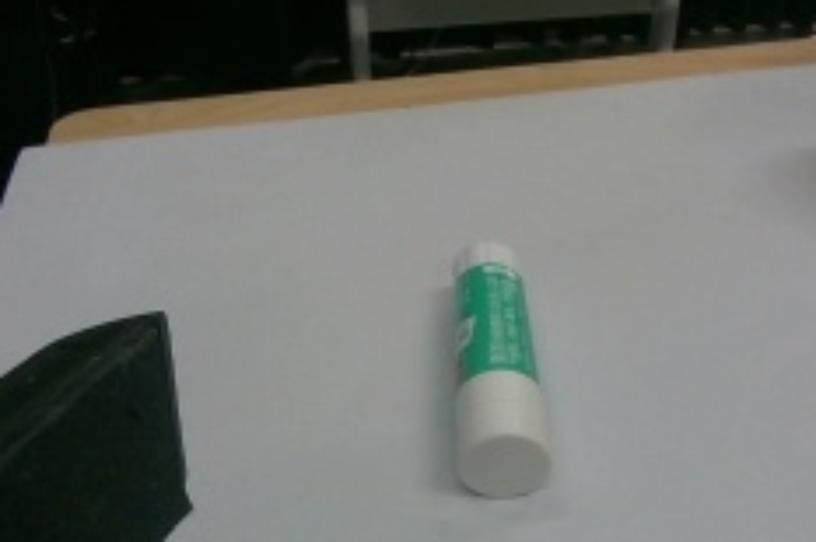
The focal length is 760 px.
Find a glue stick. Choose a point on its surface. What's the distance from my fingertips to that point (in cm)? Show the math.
Where the fingertips would meet: at (544, 366), depth ≈ 11.4 cm
Glue stick: at (502, 445), depth ≈ 20.3 cm
Forward = object depth − fingertip depth = 20.3 − 11.4 = 8.9 cm
Right of the fingertips ≈ -0.4 cm
Down from the fingertips ≈ 2.7 cm
Straight-line distance = √(forward² + right² + down²) = √(8.9² + (-0.4)² + 2.7²) = 9.3 cm
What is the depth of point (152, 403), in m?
0.08
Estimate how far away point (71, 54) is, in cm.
147.4
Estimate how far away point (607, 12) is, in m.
1.85
